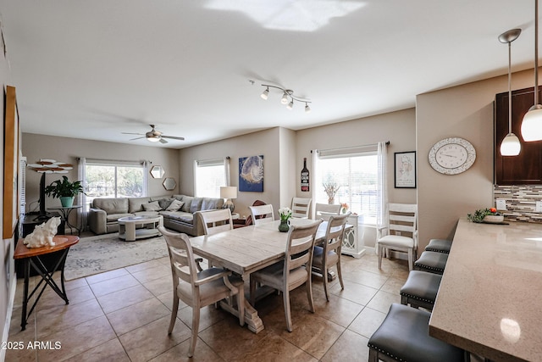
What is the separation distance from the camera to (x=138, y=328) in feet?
7.12

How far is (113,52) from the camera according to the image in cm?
219

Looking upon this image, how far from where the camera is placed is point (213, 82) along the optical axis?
113 inches

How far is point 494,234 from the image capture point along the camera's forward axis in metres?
2.06

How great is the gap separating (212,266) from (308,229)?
126cm

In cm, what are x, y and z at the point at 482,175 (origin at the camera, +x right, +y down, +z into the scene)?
(252, -7, 280)

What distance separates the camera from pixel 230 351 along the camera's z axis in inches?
73.5

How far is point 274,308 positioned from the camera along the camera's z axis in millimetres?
2479

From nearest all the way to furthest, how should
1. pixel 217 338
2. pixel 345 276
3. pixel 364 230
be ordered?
1. pixel 217 338
2. pixel 345 276
3. pixel 364 230

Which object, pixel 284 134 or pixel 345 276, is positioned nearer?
pixel 345 276

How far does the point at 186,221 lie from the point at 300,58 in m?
4.85

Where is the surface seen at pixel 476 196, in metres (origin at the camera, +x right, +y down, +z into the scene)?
(2.47, 0.18, 2.83)

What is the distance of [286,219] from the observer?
2889mm

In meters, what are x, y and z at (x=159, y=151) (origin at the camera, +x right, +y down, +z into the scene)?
(-3.73, -0.99, 7.87)

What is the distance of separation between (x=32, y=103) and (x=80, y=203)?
145 inches

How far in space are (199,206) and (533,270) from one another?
6.37 meters

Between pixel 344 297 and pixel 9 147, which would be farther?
pixel 344 297

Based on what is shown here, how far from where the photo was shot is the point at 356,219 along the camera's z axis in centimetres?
411

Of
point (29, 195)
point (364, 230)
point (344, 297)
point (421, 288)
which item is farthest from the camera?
point (29, 195)

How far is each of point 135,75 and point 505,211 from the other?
4.46 meters

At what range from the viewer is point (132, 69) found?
2.52m

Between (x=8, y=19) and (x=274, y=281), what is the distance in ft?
9.54

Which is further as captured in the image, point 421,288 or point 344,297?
point 344,297
